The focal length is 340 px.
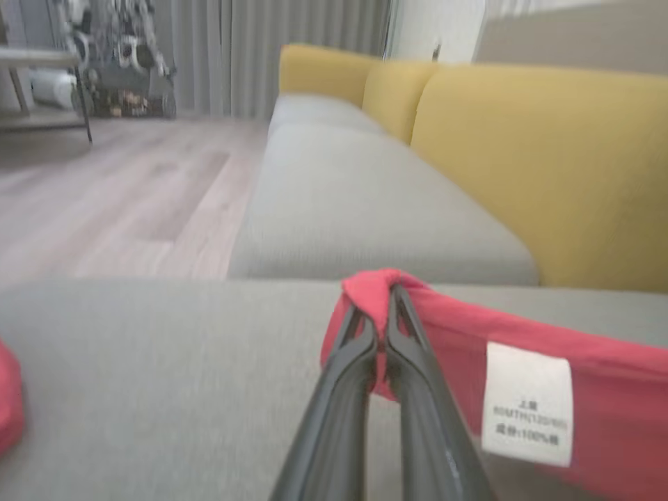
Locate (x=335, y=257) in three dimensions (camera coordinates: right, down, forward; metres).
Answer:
(0.003, 0.012, 0.538)

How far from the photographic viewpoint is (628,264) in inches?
20.98

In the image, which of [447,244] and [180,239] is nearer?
[447,244]

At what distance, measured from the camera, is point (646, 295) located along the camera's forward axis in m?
0.448

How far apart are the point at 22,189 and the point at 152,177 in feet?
1.550

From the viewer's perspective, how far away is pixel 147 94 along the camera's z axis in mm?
2855

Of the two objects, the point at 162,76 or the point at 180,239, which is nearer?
the point at 180,239

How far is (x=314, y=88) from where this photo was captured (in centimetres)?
262.5

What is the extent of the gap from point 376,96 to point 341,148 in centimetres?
128.4

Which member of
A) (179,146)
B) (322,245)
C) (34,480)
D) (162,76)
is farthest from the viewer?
(162,76)

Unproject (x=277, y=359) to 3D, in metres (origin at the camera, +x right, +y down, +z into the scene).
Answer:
(-0.045, 0.088, 0.279)

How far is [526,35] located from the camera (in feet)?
3.961

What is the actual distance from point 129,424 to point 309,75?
2755mm

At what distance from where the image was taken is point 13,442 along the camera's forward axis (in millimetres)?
207

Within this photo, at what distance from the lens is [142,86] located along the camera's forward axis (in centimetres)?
285.7

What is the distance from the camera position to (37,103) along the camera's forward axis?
9.288 ft

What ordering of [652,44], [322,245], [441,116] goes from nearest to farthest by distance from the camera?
[322,245] → [652,44] → [441,116]

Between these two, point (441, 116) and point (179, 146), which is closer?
point (441, 116)

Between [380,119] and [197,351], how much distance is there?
6.332ft

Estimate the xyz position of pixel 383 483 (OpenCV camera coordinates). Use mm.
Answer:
(29, 139, 193)

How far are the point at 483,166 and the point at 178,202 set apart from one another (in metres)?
1.199

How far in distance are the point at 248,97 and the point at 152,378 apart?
360.5 centimetres

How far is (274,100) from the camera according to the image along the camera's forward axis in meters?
3.460
